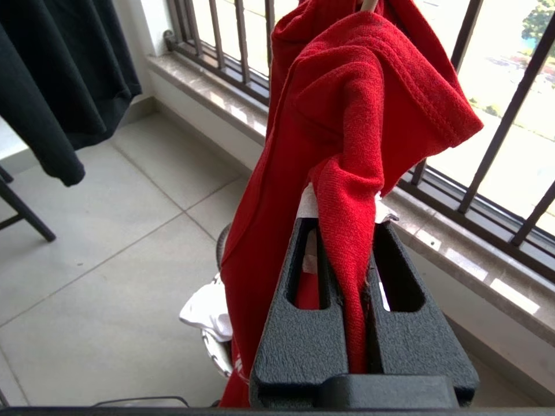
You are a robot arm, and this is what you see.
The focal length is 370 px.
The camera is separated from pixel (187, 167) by 155.2 cm.
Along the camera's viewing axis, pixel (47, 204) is 145.9 cm out.
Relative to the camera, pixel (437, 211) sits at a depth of 85.4 cm.
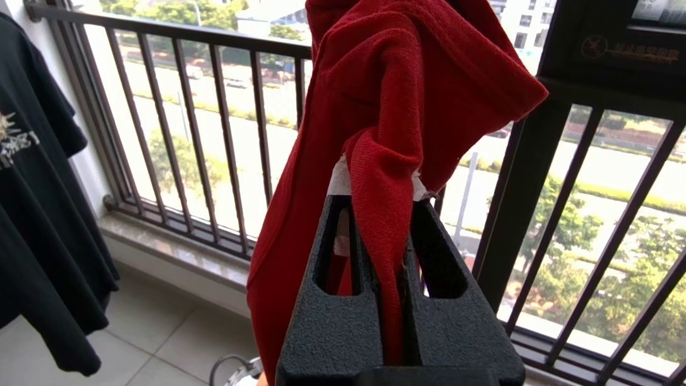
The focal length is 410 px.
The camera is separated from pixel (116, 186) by 171.1 cm.
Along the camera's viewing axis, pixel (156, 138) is 149.8 cm out.
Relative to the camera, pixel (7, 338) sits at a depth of 156.6 cm.
